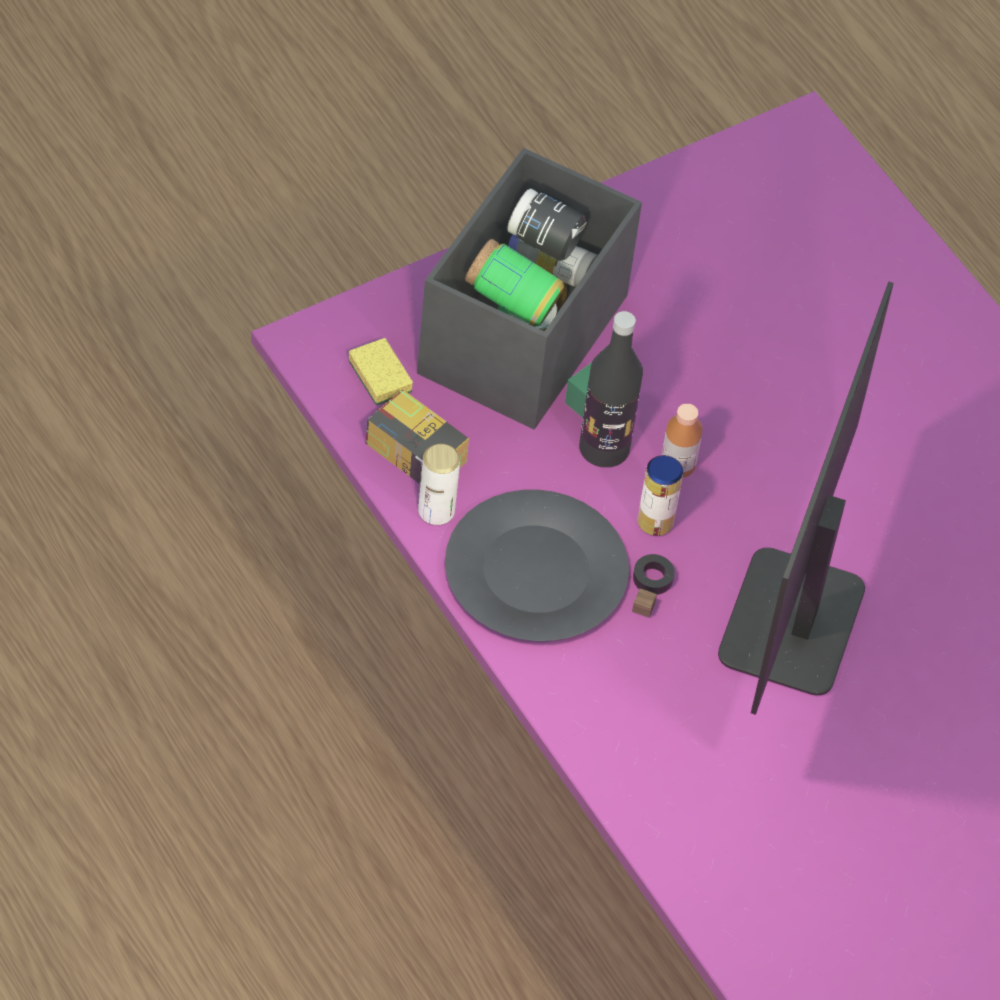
| the box seen at column 411, row 434 distance from the sponge seen at column 380, row 371 (feet) | 0.5 |
| the bottle seen at column 684, row 438 distance from the can seen at column 439, row 484 (feet) | 1.2 |
| the sponge seen at column 380, row 371 breadth (feet) | 0.2 |
